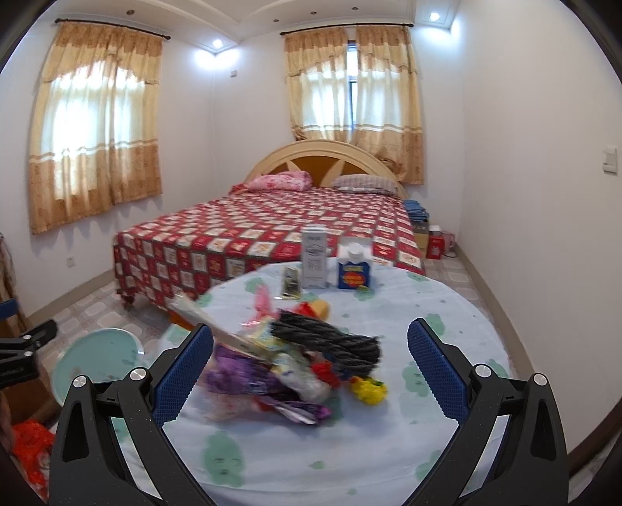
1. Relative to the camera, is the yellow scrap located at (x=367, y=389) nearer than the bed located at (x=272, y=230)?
Yes.
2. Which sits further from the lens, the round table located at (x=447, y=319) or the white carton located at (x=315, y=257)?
The white carton lies farther out.
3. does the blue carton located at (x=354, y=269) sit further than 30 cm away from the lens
Yes.
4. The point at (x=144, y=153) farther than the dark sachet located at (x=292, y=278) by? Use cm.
The gap is 137.3 cm.
